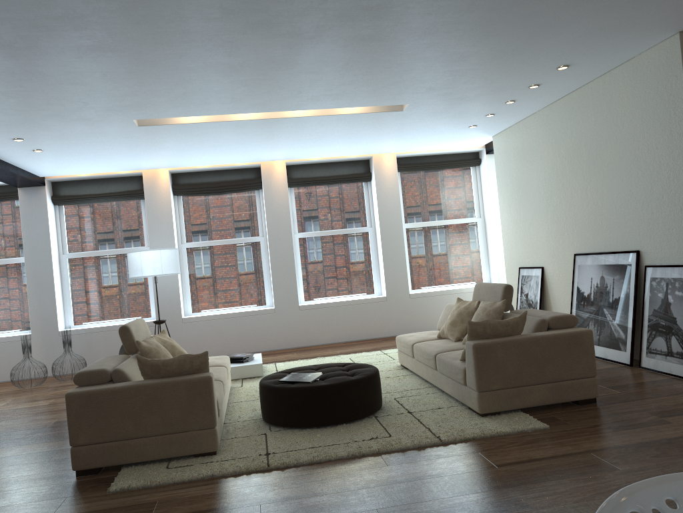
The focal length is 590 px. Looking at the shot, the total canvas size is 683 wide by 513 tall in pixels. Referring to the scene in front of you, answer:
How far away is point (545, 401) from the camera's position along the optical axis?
4.58 m

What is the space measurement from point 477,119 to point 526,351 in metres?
4.08

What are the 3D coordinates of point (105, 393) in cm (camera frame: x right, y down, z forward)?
(-164, 95, 411)

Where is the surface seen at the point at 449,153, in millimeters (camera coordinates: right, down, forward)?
(1860, -1779, 10212)

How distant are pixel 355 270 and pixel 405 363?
3512 millimetres

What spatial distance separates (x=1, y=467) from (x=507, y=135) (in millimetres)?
7240

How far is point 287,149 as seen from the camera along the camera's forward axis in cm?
852

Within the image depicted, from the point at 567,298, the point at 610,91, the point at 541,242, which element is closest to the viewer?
the point at 610,91

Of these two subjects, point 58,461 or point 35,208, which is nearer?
point 58,461

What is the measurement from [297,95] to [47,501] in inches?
160

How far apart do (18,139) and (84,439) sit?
13.0 ft

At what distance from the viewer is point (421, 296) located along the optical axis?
985cm

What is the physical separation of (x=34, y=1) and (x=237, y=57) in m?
1.57

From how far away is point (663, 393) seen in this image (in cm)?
478

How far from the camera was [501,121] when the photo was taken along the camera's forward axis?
8014 millimetres

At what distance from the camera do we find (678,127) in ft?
17.1

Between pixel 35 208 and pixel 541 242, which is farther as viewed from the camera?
pixel 35 208

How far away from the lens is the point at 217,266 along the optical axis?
9.69 m

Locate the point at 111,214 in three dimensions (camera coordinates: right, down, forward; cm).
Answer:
(-370, -68, 950)

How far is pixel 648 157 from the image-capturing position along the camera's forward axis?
5624 mm

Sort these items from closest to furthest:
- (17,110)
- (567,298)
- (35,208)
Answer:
(17,110)
(567,298)
(35,208)

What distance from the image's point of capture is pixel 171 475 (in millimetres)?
3874
